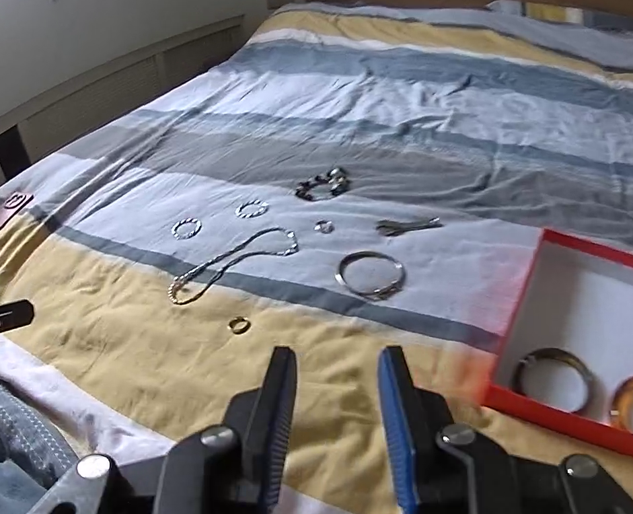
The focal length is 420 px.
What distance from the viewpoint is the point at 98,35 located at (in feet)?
4.440

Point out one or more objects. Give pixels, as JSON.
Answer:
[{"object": "dark bangle", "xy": [553, 379]}]

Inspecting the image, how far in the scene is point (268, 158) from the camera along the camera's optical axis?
2.217ft

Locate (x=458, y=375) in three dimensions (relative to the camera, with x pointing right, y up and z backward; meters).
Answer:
(0.119, -0.101, -0.325)

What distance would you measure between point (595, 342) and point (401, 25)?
55.52 inches

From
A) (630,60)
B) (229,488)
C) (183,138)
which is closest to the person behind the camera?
(229,488)

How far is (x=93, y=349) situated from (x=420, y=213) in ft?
1.379

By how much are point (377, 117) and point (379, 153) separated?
0.167m

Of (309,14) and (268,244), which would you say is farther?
(309,14)

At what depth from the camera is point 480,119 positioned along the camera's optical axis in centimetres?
74.8

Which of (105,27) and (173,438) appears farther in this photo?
(105,27)

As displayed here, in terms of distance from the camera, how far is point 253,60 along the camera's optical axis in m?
1.300

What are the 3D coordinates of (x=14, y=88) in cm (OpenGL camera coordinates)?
(-110.9, 60.1, -111.4)

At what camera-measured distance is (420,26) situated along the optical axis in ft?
4.357

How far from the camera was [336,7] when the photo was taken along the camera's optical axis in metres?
1.534

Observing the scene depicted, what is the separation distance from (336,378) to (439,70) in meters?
0.987

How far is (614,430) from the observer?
0.231 m

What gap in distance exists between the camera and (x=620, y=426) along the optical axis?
0.253m
